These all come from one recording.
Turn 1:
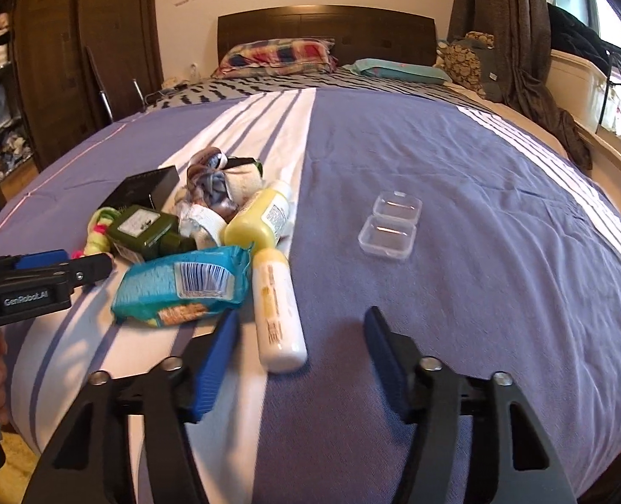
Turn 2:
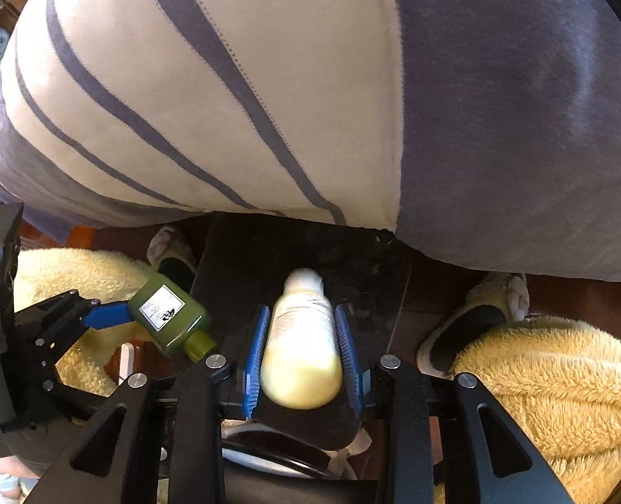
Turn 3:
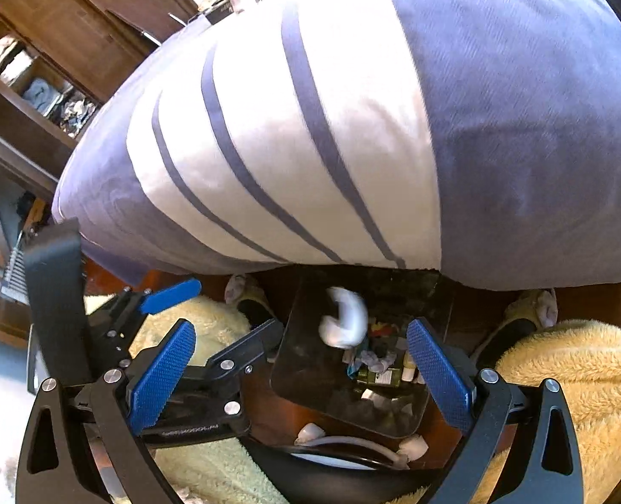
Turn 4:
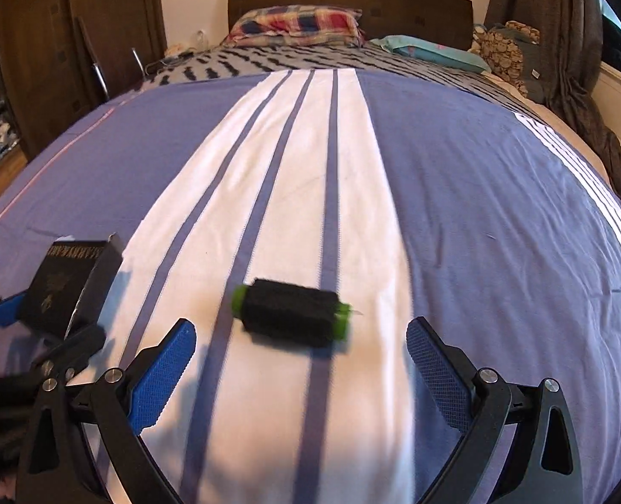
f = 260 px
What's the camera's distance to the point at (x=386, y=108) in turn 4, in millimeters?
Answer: 329 millimetres.
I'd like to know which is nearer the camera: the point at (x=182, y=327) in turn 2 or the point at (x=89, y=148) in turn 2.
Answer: The point at (x=89, y=148) in turn 2.
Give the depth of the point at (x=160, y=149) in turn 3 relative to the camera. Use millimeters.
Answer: 145 millimetres.
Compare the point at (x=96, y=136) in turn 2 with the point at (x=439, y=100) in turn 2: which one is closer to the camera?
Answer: The point at (x=439, y=100) in turn 2.
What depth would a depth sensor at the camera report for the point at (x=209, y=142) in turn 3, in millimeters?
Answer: 130 millimetres.
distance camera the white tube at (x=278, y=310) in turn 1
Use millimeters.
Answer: 109 millimetres.
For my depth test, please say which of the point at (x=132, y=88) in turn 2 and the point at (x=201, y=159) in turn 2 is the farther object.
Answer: The point at (x=201, y=159) in turn 2.
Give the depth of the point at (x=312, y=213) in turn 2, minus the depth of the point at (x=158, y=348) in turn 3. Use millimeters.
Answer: 101 millimetres.
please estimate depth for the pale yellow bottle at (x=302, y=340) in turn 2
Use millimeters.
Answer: 93 millimetres.
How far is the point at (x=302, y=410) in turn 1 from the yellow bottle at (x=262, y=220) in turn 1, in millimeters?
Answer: 102 millimetres.
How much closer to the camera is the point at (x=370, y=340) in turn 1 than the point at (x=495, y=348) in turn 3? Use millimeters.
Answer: 232 millimetres.
